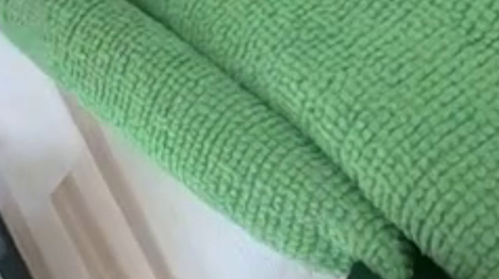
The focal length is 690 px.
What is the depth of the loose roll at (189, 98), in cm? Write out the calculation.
Physical size ≈ 2.1 cm
Edge pixels: (148, 151), (215, 66)
Size in pixels = √((215 − 148)² + (151 − 66)²) = 108 px
Depth = focal length × physical size / size in pixels = 690 × 2.1 / 108 = 13.4 cm
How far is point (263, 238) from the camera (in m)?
0.12
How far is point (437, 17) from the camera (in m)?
0.11
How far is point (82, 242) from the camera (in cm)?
24.0
